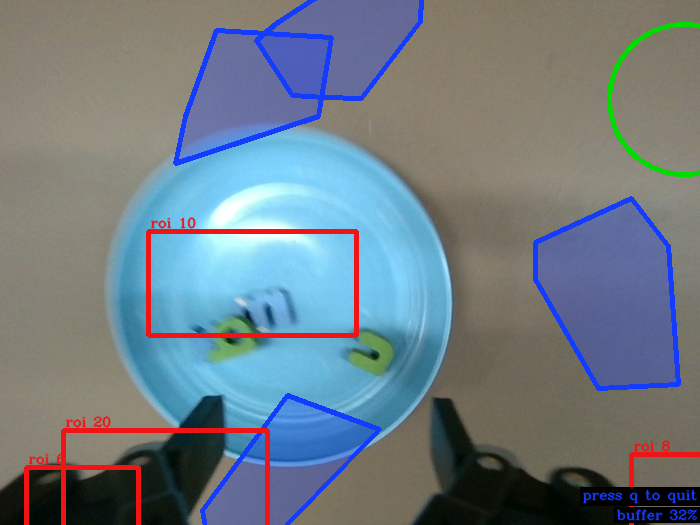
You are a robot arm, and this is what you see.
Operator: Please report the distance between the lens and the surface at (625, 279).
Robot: 26 cm
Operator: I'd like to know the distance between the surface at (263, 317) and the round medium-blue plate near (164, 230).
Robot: 8 cm
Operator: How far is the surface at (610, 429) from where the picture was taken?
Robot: 27 cm
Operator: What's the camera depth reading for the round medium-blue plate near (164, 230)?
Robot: 25 cm
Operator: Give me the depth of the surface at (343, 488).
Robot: 29 cm
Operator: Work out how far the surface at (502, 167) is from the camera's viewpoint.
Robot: 25 cm
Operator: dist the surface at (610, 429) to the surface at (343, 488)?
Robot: 18 cm
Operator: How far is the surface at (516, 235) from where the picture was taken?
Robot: 26 cm
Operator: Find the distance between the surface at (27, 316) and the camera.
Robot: 28 cm
